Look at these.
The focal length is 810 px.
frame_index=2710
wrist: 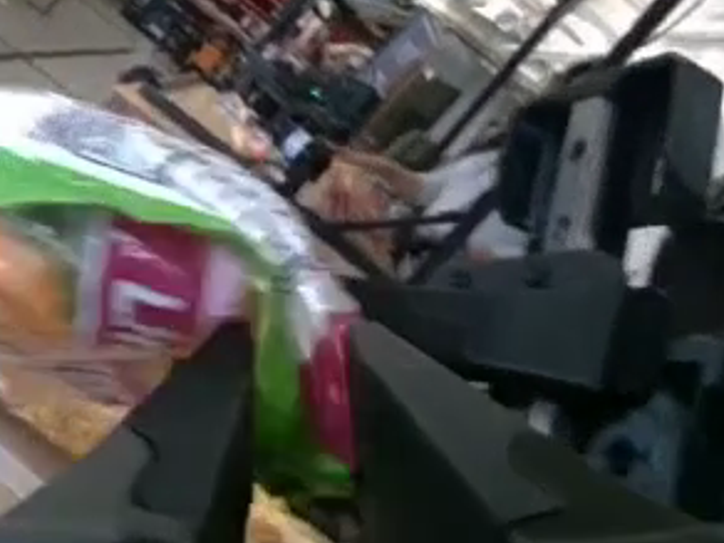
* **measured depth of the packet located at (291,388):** 10.7 centimetres.
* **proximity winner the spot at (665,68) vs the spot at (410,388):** The spot at (410,388).
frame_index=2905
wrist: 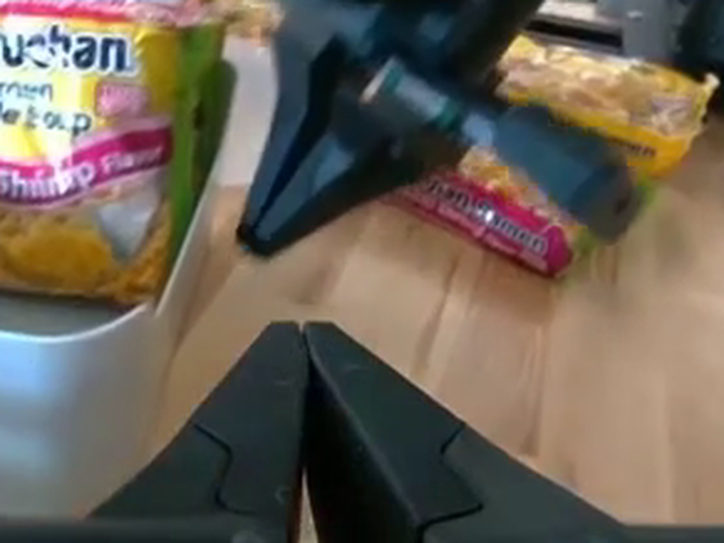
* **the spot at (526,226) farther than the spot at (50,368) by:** 18.2 centimetres.
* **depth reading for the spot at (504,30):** 26.1 centimetres.
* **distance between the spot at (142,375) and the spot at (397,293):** 15.6 centimetres.
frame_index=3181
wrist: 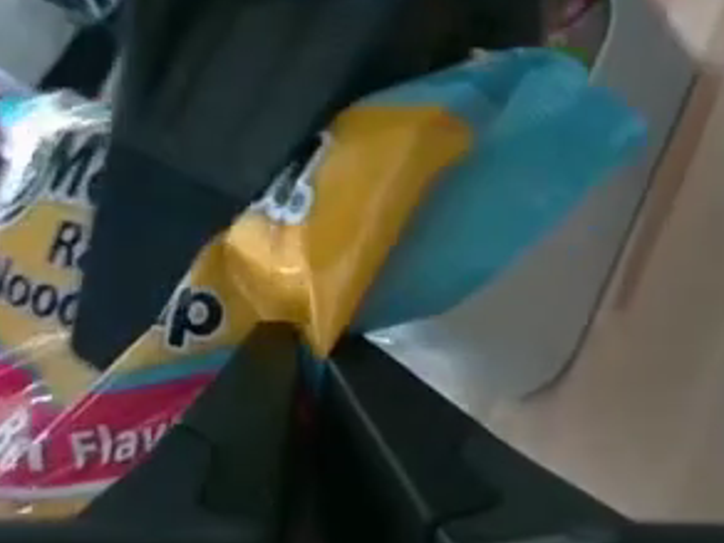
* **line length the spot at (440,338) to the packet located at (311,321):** 21.3 centimetres.
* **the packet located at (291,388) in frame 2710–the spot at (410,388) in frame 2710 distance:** 2.5 centimetres.
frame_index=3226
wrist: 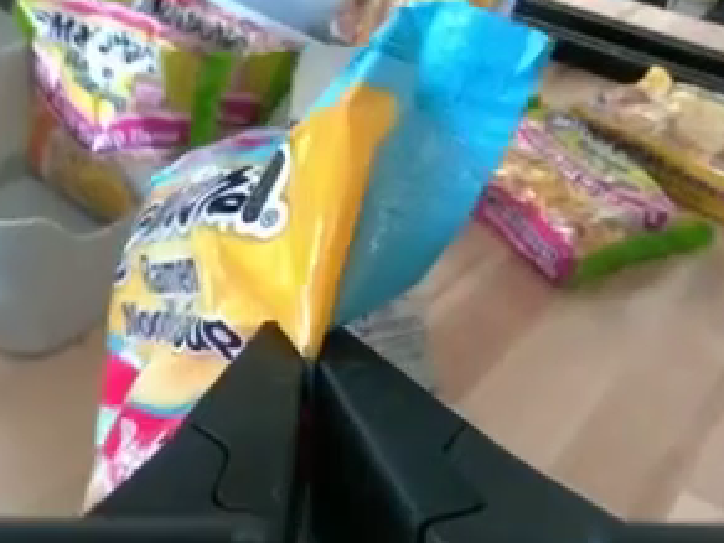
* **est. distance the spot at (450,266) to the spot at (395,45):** 33.8 centimetres.
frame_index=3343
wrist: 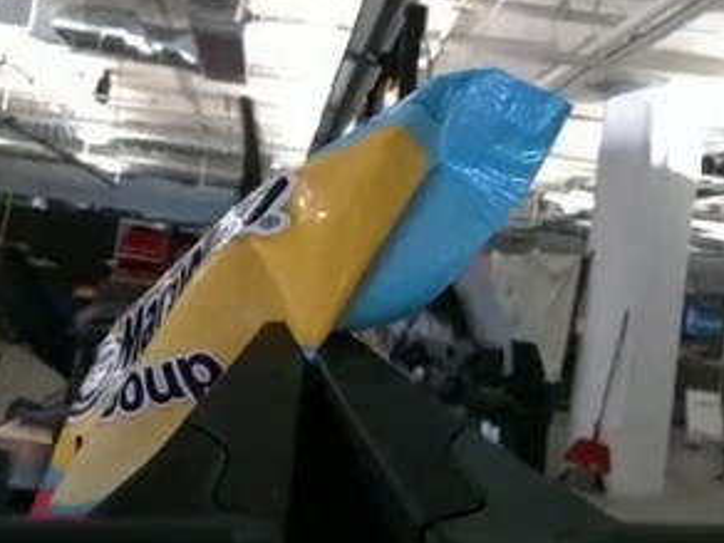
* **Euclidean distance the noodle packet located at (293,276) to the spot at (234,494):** 4.4 centimetres.
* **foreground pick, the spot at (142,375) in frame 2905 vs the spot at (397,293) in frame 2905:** The spot at (142,375) in frame 2905.
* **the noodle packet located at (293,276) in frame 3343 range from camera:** 10.3 centimetres.
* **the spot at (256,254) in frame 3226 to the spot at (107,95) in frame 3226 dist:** 29.2 centimetres.
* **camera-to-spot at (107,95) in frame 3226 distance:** 36.6 centimetres.
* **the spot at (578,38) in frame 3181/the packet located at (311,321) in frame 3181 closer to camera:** The packet located at (311,321) in frame 3181.
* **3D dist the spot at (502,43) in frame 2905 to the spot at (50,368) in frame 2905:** 17.1 centimetres.
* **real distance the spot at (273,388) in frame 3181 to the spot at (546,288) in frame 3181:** 25.0 centimetres.
